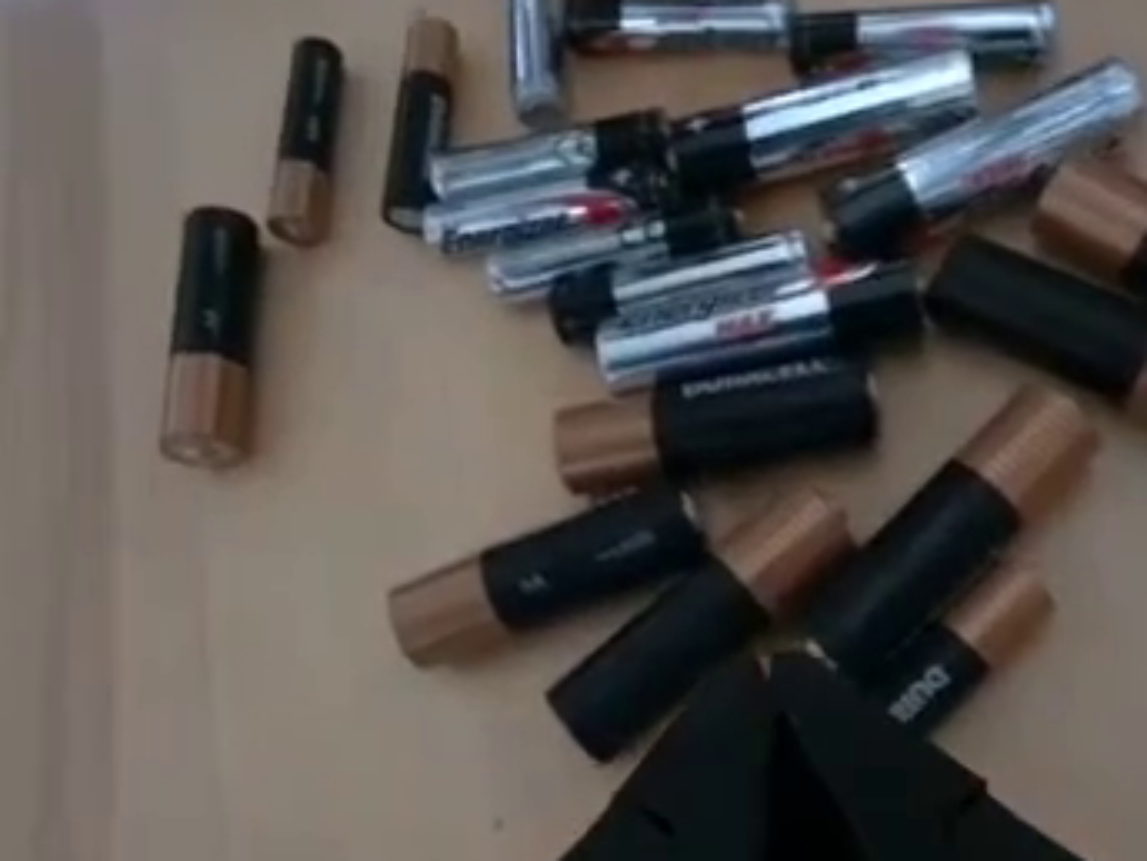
If you were moving the black-and-copper battery @ (1118, 225) instead, would you move it left or right, as the camera sees it, to put it dead centre?
left

As the camera sees it, on which side, right or left, is the black-and-copper battery @ (1118, 225) free to be touched without a sideways swipe also catching the copper-topped battery @ (208, 425)?
right

Hauling the silvery battery @ (621, 21) over to the copper-topped battery @ (208, 425), which side of the silvery battery @ (621, 21) is the leading side, left or right?
left

